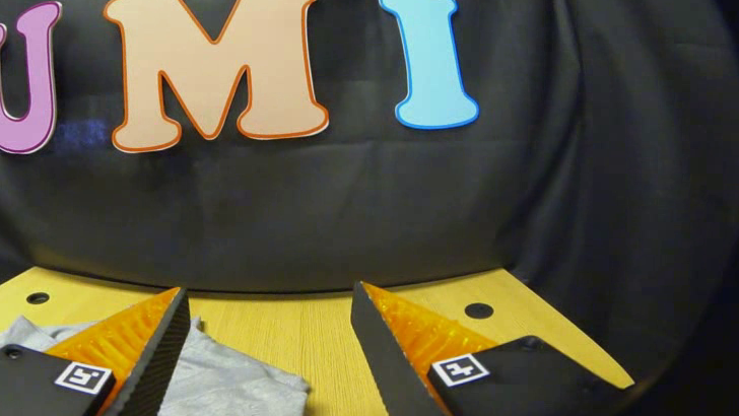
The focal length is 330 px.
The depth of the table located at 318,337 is 49 centimetres.
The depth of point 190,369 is 34 centimetres.
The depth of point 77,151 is 38 centimetres.
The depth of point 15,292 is 36 centimetres.
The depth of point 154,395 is 7 centimetres.
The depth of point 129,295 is 50 centimetres.
